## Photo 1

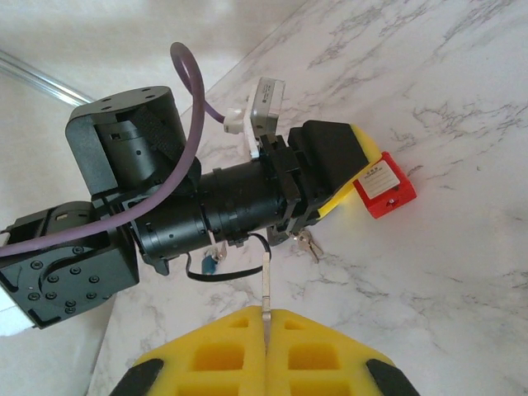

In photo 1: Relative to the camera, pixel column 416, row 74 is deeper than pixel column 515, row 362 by 0.129m.
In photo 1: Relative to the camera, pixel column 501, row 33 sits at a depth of 0.260m.
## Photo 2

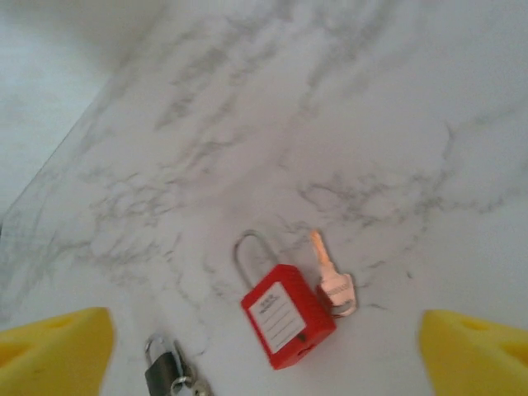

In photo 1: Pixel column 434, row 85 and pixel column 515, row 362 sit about 0.224m from each other.
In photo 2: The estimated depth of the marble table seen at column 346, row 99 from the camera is 0.210m.
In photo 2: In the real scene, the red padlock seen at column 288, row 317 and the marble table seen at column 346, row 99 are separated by 0.140m, point to point.
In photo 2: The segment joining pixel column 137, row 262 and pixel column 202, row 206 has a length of 0.104m.
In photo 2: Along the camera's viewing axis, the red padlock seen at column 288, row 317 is 0.178m out.
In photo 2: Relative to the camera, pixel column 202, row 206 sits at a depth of 0.278m.
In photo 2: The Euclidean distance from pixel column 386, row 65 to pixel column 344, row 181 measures 0.075m.
